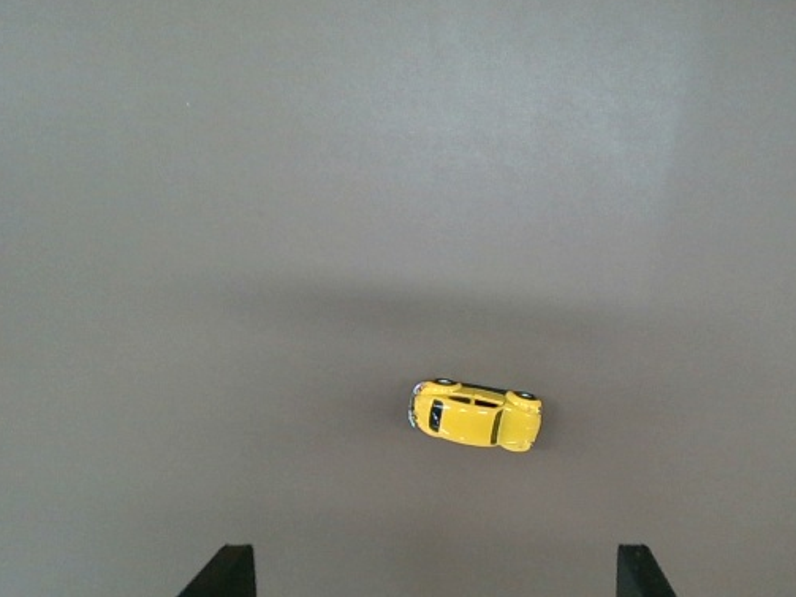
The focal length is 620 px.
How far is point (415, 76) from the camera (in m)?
0.471
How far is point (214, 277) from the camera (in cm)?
50.4
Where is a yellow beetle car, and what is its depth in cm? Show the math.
Location: (475, 414)
Edges: (410, 405), (539, 426)
Size in the image = sqrt((539 - 410)^2 + (426 - 405)^2) = 131 px
Real size: about 10.8 cm
Distance = focal length * real size / size in the image = 620 * 10.8 / 131 = 51.1 cm
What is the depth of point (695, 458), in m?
0.530
